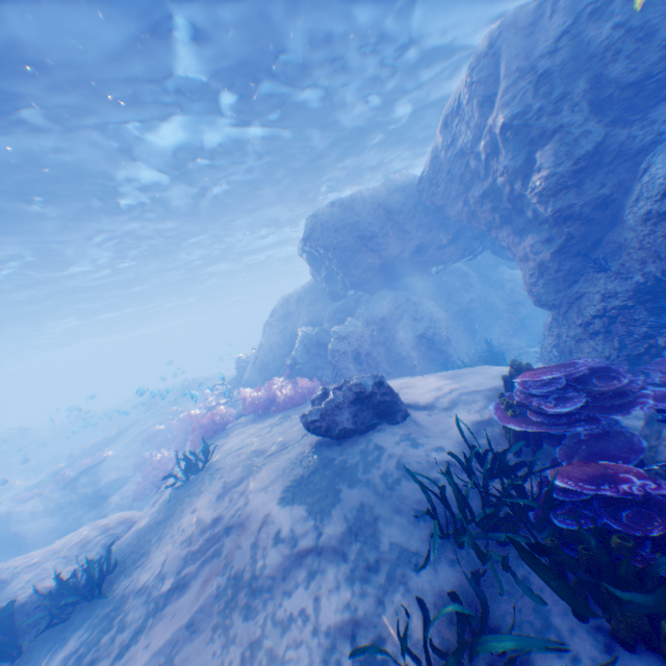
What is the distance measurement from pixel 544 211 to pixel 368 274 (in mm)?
6815

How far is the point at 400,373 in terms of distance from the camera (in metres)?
13.2

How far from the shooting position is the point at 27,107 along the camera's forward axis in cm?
949

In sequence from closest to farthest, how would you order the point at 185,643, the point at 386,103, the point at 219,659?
the point at 219,659 < the point at 185,643 < the point at 386,103

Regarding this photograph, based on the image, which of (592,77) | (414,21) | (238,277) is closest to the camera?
(592,77)

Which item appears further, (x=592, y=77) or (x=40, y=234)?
(x=40, y=234)

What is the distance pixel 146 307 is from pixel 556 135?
4506 cm

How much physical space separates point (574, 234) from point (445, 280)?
845cm

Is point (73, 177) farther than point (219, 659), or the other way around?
point (73, 177)

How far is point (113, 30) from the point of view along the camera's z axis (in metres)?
8.19

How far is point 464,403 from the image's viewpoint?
700 centimetres

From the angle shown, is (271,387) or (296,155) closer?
(271,387)

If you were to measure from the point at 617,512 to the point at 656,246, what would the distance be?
513 cm

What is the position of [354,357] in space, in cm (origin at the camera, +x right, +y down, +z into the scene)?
(79, 91, 1241)

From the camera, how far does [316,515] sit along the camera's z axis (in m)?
5.12

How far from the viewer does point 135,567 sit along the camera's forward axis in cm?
621

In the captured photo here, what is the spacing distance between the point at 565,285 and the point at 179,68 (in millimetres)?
12398

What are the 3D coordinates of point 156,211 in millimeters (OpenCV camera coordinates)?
(-9559, -6570, 18047)

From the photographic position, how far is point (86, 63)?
28.8ft

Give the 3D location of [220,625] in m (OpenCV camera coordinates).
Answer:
(-1.46, 3.78, 4.30)

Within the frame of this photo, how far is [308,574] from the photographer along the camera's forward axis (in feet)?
14.6

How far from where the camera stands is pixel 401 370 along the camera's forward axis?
13.3 metres

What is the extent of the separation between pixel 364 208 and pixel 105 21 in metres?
8.52
